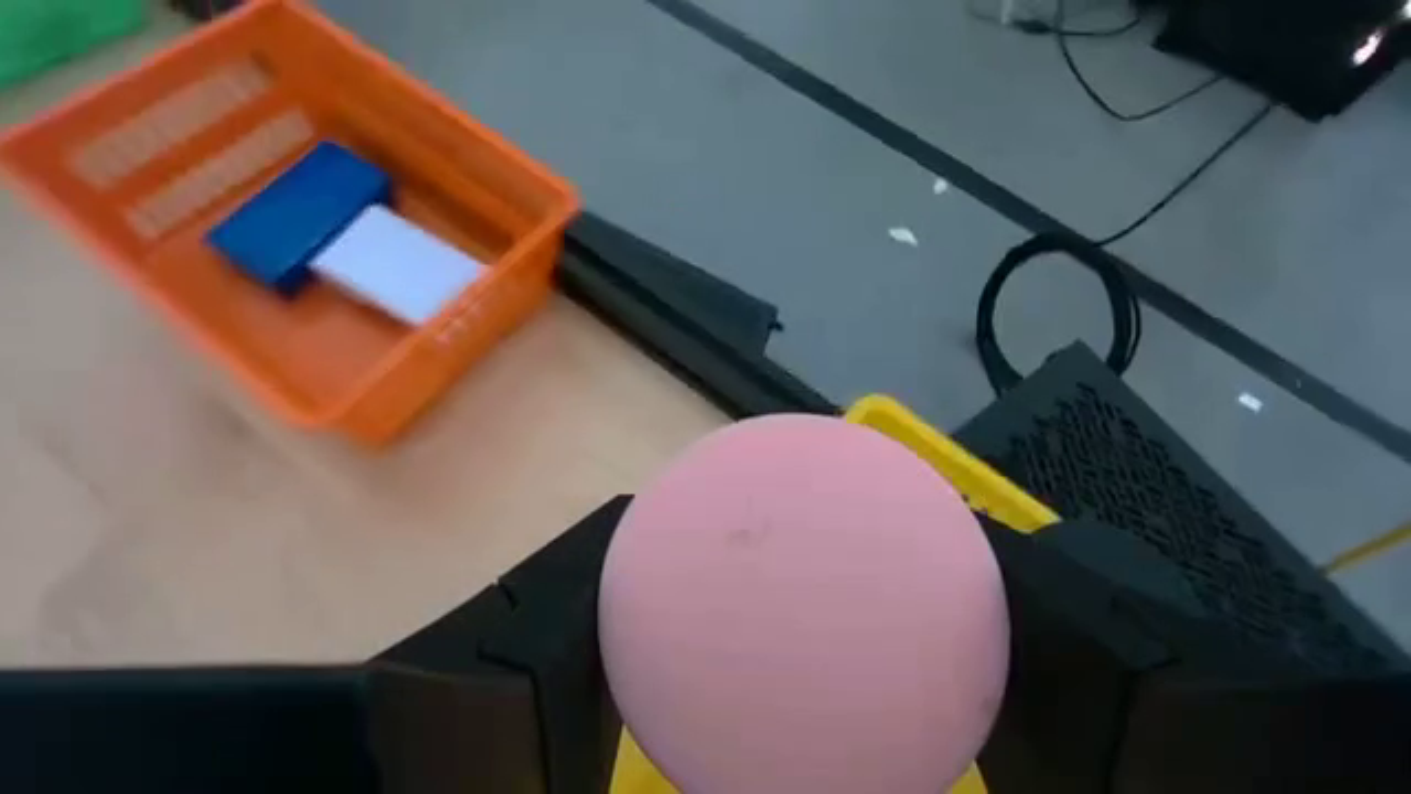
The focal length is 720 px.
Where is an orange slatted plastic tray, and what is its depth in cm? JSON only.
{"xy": [148, 155], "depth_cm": 25.2}
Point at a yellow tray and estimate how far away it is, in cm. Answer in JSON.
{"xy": [997, 497], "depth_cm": 20.4}
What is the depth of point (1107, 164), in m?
1.595
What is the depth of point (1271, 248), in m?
1.528
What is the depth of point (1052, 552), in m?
0.084
